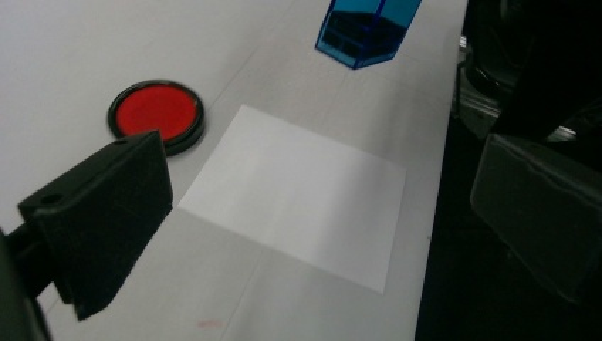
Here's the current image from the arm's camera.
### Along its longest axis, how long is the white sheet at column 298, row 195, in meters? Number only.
0.147

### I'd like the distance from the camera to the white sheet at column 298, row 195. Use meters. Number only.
0.228

